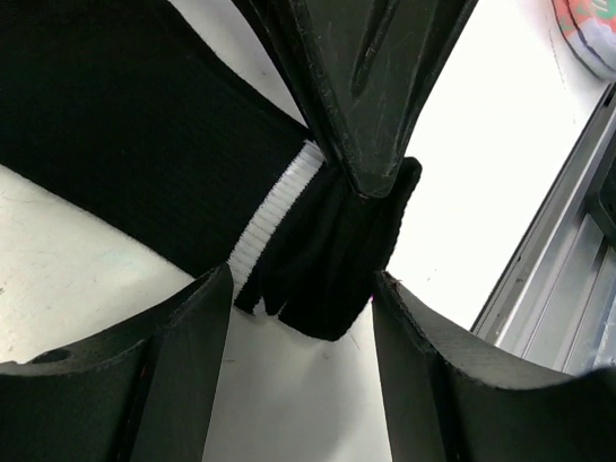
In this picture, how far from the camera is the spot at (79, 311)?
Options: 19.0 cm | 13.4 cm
13.4 cm
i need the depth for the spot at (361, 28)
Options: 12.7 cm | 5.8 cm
12.7 cm
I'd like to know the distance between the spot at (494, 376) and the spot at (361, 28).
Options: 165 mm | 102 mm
102 mm
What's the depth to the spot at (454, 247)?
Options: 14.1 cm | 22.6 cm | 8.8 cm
22.6 cm
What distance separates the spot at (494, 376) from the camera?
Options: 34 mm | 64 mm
64 mm
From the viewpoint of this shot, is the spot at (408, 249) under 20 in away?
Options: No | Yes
Yes
